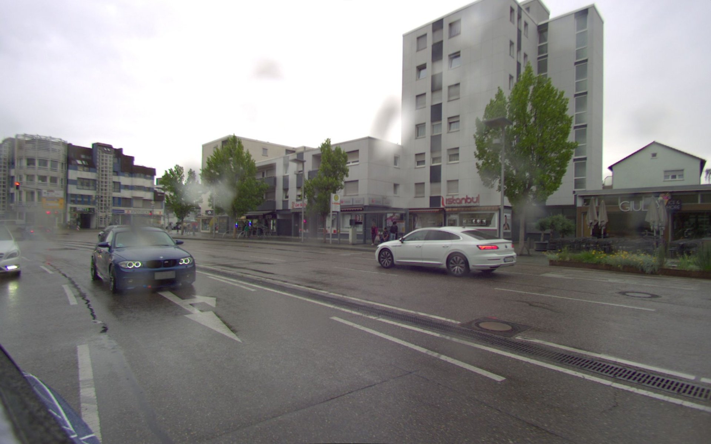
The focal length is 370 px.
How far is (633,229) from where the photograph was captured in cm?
3081

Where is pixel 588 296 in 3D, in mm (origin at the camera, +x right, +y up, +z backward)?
(5055, -1555, -7828)

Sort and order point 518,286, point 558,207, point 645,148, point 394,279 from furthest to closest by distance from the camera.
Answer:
point 645,148 → point 558,207 → point 394,279 → point 518,286

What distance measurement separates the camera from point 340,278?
10.4 meters

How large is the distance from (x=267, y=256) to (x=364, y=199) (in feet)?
54.2

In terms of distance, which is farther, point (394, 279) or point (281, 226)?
point (281, 226)

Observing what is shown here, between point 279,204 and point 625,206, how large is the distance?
106 feet

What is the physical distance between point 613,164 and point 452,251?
53.5 m

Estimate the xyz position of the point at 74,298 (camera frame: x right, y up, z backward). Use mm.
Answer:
(-5619, -1541, -7548)

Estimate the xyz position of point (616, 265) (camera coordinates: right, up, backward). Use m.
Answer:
(8.47, -1.37, -11.73)

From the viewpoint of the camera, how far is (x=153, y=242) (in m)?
8.74

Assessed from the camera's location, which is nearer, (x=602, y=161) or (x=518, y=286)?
(x=518, y=286)

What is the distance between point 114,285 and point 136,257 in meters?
0.77

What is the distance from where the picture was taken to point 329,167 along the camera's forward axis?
93.5 feet

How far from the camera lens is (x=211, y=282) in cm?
948

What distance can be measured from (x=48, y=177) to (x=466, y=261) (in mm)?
87826

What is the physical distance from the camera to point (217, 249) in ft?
77.3

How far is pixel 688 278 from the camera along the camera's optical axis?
10.2m

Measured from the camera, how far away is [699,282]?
9.78 metres

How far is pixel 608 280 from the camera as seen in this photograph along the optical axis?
9.96m

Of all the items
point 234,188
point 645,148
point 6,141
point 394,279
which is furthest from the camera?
point 6,141

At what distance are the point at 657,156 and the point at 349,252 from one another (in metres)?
49.9

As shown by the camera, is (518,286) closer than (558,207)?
Yes
